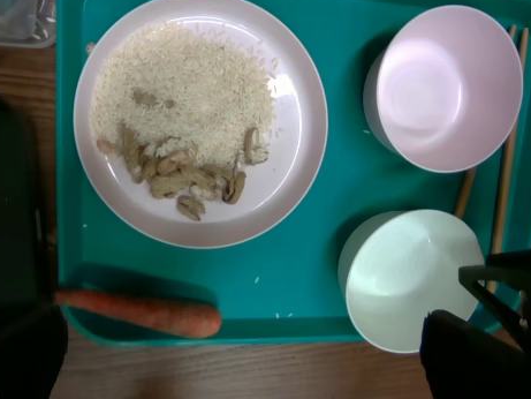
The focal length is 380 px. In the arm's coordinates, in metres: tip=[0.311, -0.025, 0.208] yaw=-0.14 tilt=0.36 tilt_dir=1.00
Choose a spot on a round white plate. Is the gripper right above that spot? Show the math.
Round white plate: at (212, 13)
Spot straight below the gripper: (203, 201)
Gap right in the image: about 0.007 m
Gap up in the image: about 0.139 m
Image right, in the arm's axes = (cos(yaw), sin(yaw)) = (cos(-0.14), sin(-0.14)) = (0.990, -0.140)
Image up, in the arm's axes = (-sin(yaw), cos(yaw)) = (0.140, 0.990)
Move = gap right * image right + gap up * image up = 0.007 * (0.990, -0.140) + 0.139 * (0.140, 0.990) = (0.026, 0.137) m
Target = tip + move = (0.311, -0.025) + (0.026, 0.137) = (0.337, 0.112) m
Distance to move = sqrt(0.026^2 + 0.137^2) = 0.139 m
Lined up (within 0.02 m)? 0.139 >= 0.02, so no
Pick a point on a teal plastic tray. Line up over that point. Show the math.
Teal plastic tray: at (344, 17)
Spot straight below the gripper: (203, 201)
Gap right in the image: about 0.112 m
Gap up in the image: about 0.146 m
Image right, in the arm's axes = (cos(yaw), sin(yaw)) = (cos(-0.14), sin(-0.14)) = (0.990, -0.140)
Image up, in the arm's axes = (-sin(yaw), cos(yaw)) = (0.140, 0.990)
Move = gap right * image right + gap up * image up = 0.112 * (0.990, -0.140) + 0.146 * (0.140, 0.990) = (0.131, 0.129) m
Target = tip + move = (0.311, -0.025) + (0.131, 0.129) = (0.442, 0.104) m
Distance to move = sqrt(0.131^2 + 0.129^2) = 0.184 m
Already lined up (within 0.02 m)? 0.184 >= 0.02, so no
